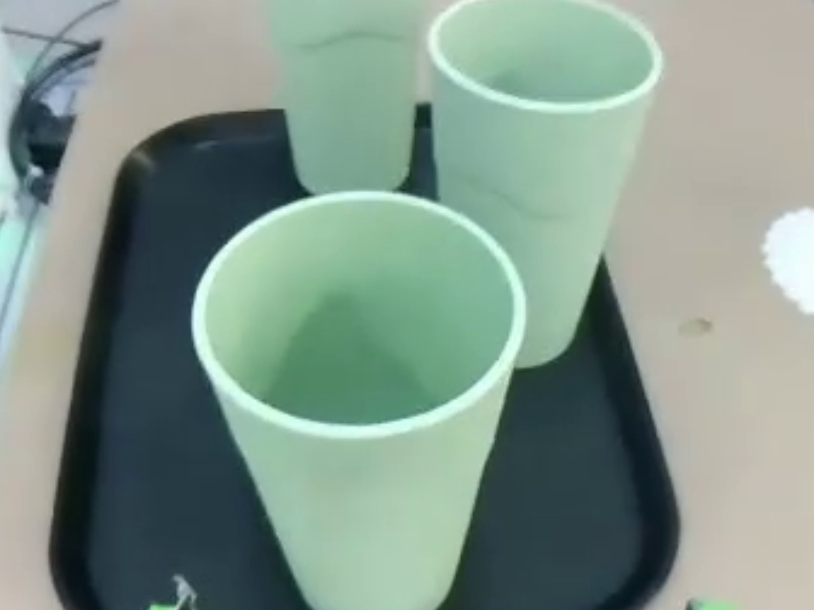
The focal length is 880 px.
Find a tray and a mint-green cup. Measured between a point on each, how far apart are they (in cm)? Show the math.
Tray: pixel (575, 531), depth ~ 36.4 cm
Mint-green cup: pixel (543, 71), depth ~ 35.6 cm
Difference across the image ~ 19.6 cm
Depth difference = 36.4 - 35.6 = 0.8 cm
Distance = sqrt(difference across the image**2 + depth difference**2) = sqrt(19.6**2 + 0.8**2) = 19.6 cm
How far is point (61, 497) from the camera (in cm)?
35.1
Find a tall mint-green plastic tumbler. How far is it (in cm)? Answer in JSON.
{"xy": [364, 8], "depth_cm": 37.3}
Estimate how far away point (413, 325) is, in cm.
28.7
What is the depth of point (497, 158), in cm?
30.5
